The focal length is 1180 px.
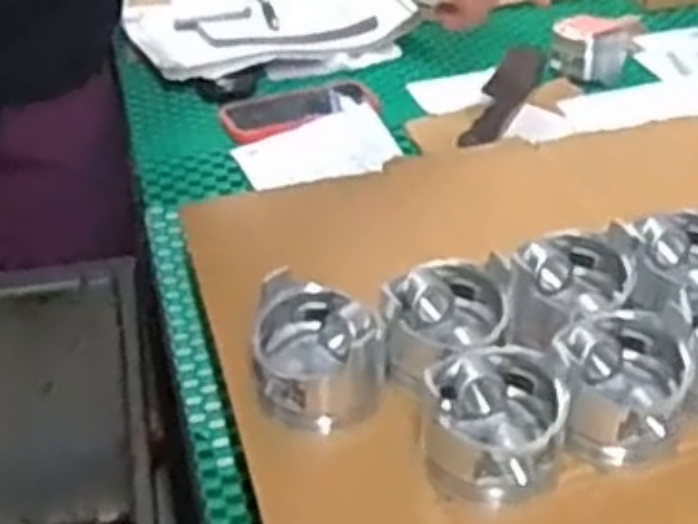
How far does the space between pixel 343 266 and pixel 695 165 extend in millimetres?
358

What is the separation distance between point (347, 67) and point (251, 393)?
626mm

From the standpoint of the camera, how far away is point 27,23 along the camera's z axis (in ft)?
4.251

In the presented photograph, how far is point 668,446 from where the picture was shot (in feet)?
2.672

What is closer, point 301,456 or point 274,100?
point 301,456

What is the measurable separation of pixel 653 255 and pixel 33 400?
2.729ft

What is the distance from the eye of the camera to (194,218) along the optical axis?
1.023 meters

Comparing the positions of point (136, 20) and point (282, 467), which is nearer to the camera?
point (282, 467)

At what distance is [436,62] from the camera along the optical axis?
140.0 centimetres

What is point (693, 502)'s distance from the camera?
78.6 centimetres

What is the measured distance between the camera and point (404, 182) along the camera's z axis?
3.546 ft

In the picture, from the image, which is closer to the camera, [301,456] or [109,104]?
[301,456]

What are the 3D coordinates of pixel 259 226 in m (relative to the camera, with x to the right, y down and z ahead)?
(-0.076, -0.030, 0.991)

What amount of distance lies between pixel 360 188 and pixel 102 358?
0.463 m

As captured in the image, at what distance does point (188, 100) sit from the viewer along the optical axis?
1330 millimetres

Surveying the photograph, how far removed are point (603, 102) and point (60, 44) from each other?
0.626m

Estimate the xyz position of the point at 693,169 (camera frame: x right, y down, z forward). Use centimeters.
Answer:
(32.2, -8.7, 110.7)

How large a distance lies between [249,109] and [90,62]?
21.6 centimetres

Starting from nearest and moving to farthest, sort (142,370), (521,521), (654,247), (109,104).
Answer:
(521,521) → (654,247) → (142,370) → (109,104)

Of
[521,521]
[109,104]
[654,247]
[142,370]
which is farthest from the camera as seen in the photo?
[109,104]

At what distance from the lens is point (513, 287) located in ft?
2.770

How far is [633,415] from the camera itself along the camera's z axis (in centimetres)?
76.2

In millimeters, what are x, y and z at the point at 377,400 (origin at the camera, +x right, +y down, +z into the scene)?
(19, 93, 818)
